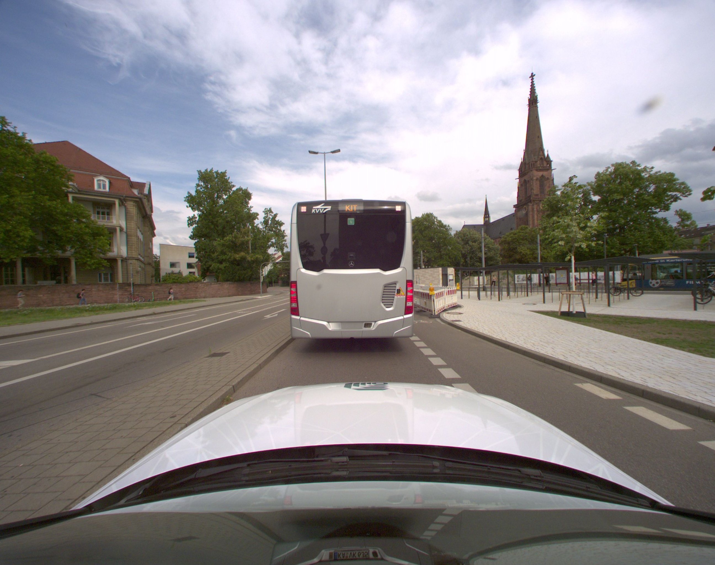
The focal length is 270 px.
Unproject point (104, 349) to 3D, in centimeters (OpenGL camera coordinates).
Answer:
(-706, -186, -733)

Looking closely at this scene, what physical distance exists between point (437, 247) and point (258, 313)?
219 ft

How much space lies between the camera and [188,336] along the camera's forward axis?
853cm

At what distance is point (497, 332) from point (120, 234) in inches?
2052

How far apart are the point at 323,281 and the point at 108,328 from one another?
13.2 meters

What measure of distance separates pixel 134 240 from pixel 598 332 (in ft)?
176

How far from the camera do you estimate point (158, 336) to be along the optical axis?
358 inches

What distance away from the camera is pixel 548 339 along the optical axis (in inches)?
252

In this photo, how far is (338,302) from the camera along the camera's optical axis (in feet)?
17.4

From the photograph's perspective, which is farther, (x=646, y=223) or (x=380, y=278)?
(x=646, y=223)

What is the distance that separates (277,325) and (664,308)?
17281 mm

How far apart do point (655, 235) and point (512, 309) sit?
4849cm

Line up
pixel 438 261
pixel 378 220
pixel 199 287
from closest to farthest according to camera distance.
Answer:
pixel 378 220 → pixel 199 287 → pixel 438 261

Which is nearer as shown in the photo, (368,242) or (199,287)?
(368,242)

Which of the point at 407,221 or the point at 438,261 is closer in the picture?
the point at 407,221

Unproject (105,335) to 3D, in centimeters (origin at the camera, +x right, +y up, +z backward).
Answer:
(-986, -205, -1027)

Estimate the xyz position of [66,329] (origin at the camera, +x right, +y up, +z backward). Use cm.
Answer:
(-1409, -229, -1274)

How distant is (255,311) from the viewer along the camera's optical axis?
16439 mm

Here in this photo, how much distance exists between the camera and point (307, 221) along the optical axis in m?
5.36

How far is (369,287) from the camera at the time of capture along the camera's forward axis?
5.51 meters

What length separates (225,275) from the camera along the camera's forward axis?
40.9 meters

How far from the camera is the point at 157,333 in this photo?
976 cm

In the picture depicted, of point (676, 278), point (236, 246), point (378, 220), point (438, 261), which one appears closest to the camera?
point (378, 220)
